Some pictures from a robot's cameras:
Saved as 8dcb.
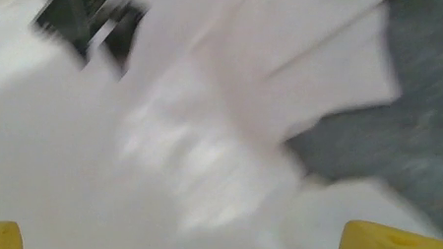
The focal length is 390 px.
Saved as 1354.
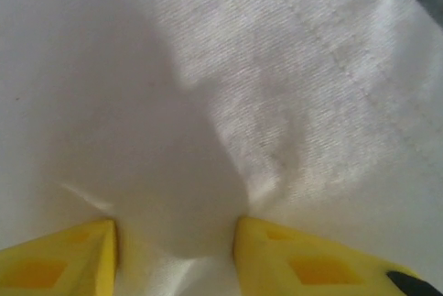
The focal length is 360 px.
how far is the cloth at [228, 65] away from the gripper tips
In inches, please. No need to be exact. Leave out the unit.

2

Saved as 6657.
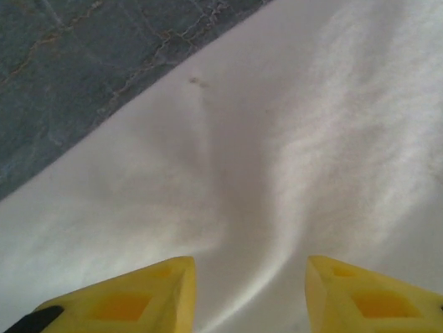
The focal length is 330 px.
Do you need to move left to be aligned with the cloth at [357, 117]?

No

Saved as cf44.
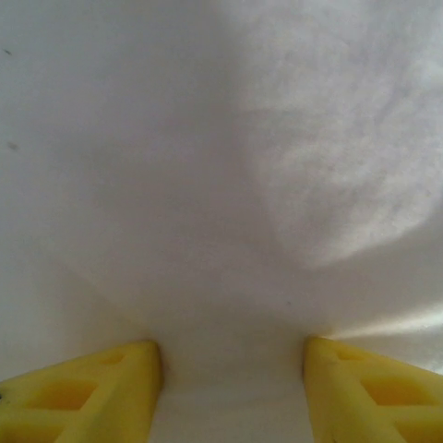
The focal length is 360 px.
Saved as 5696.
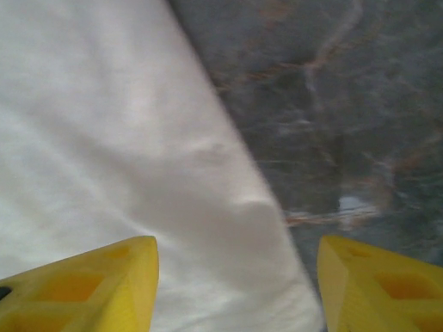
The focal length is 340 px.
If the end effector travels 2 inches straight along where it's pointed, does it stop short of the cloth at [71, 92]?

Yes

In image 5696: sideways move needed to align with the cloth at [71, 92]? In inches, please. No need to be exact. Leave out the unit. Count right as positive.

-3

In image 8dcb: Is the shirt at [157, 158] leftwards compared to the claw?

Yes

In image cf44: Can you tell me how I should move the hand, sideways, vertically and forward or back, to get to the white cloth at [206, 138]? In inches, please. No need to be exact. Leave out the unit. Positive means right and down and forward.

(0, -2, 0)

